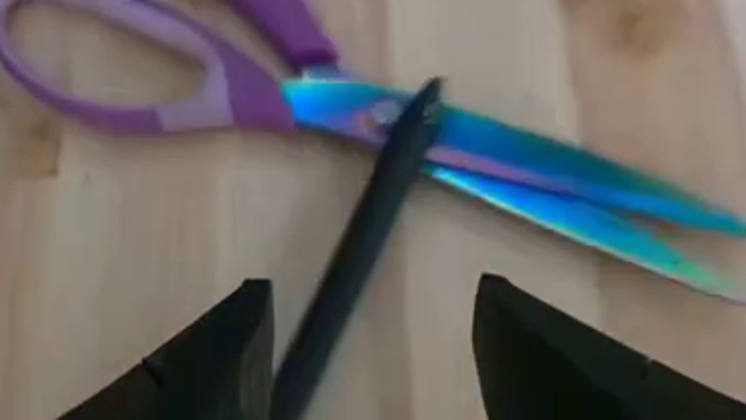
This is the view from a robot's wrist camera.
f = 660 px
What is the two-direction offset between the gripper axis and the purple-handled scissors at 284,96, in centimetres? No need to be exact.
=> 2 left, 2 up
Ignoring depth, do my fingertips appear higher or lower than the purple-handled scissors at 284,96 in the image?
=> lower
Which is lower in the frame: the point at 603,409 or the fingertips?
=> the point at 603,409
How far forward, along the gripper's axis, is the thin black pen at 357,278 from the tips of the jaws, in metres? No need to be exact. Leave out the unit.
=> 0.04
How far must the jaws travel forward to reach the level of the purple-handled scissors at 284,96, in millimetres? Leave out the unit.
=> 72
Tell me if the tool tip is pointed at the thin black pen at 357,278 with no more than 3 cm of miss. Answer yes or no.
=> yes
